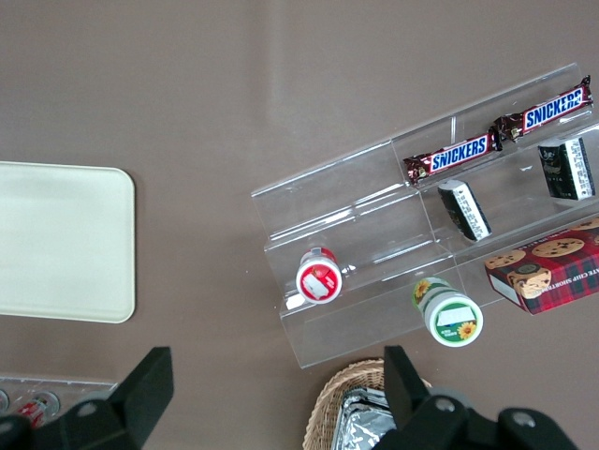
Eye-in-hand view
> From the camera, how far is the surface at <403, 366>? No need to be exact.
~122mm.
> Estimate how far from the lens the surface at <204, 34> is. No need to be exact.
~550mm.
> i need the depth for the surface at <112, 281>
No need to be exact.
~613mm.
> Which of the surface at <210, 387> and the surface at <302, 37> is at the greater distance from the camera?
The surface at <210, 387>.
